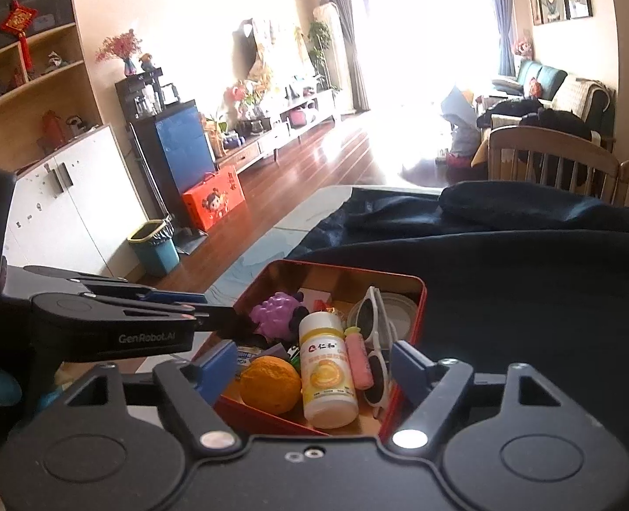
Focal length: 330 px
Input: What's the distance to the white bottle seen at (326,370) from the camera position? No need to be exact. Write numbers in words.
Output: twenty-six centimetres
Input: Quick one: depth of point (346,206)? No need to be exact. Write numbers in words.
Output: fifty-nine centimetres
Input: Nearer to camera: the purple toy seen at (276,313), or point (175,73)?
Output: the purple toy seen at (276,313)
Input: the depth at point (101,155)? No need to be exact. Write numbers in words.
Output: one hundred fifty-nine centimetres
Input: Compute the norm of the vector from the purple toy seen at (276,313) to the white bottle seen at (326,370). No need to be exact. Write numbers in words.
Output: nine centimetres
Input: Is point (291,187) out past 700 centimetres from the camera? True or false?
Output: false
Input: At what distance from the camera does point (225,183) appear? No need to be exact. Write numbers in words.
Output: two hundred thirty-seven centimetres
